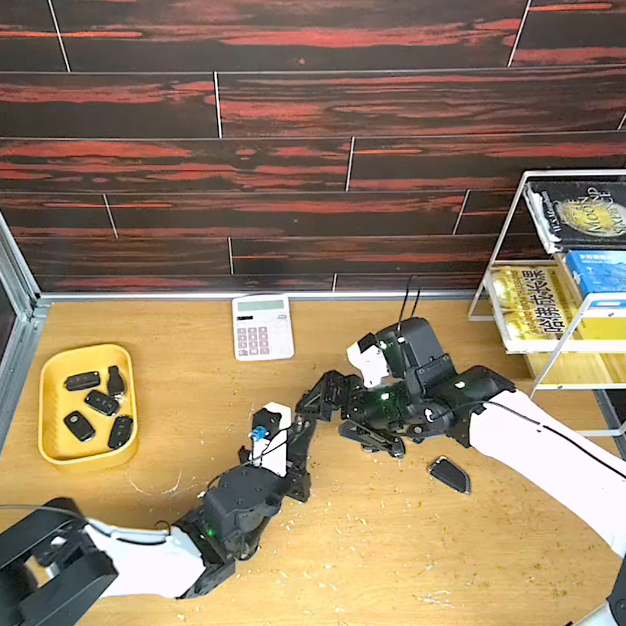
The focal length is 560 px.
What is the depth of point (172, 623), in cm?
81.9
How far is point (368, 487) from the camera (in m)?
0.96
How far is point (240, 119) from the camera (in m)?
0.93
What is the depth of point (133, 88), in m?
0.89
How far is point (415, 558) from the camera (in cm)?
87.8
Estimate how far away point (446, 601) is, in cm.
84.0
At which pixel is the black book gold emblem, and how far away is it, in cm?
(572, 215), 85.4 cm
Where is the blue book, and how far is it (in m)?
(592, 273), 0.779 m
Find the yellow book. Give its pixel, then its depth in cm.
(535, 301), 96.0 cm
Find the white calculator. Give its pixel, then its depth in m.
(263, 324), 1.160 m
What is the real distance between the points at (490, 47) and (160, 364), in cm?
78.2
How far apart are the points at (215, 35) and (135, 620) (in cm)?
86.9
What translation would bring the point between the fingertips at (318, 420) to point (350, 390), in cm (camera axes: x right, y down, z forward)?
3.4, -5.0, -9.2
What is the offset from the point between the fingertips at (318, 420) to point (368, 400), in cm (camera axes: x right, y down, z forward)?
5.6, -3.6, -9.8
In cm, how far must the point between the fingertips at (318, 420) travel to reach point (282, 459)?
11.9
